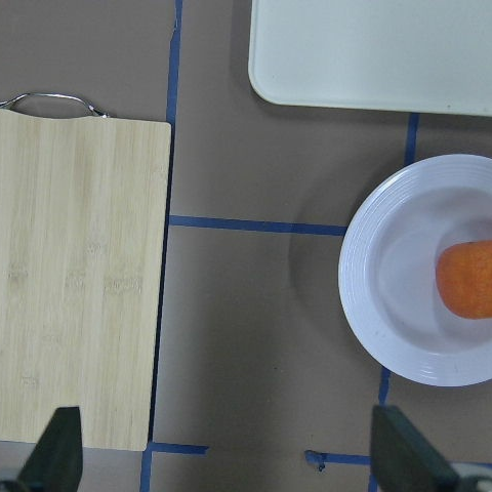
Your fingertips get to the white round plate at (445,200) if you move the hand 23.6 cm to the right, 6.9 cm up and 30.9 cm forward.
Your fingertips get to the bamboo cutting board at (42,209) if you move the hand 15.4 cm to the left, 6.0 cm up and 31.0 cm forward.
